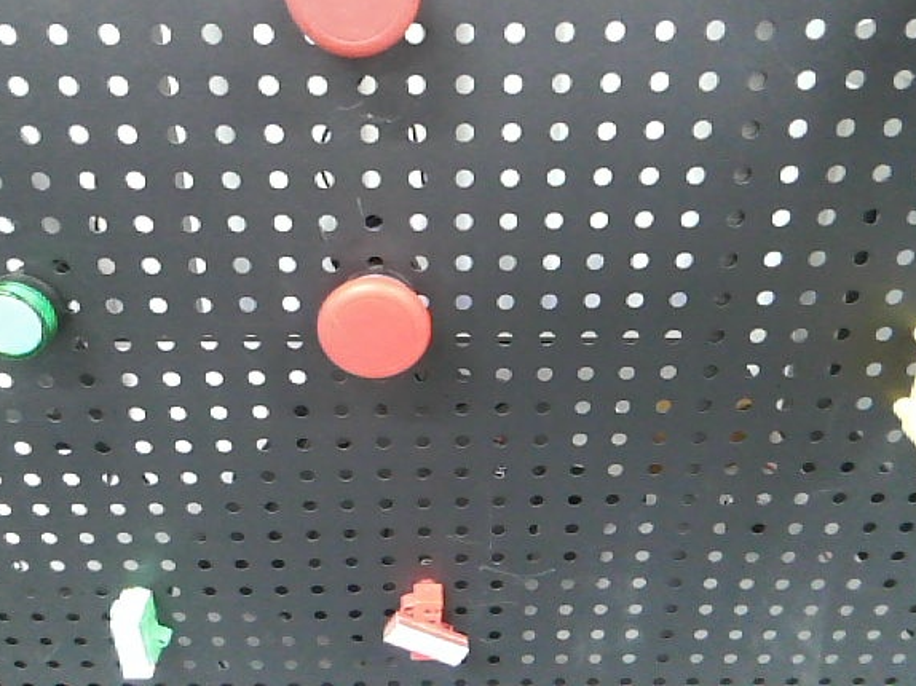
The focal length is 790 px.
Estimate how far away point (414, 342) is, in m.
0.269
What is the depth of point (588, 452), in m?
0.319
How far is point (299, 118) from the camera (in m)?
0.257
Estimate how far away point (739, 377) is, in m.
0.306
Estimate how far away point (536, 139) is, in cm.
26.2
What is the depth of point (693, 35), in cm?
25.1
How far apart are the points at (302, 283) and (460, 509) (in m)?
0.121
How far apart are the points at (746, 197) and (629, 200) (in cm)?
4.1
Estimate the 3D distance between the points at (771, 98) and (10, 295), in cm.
26.6
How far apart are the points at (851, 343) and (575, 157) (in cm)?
13.3
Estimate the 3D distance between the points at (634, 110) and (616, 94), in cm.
0.8
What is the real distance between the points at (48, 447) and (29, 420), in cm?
1.4
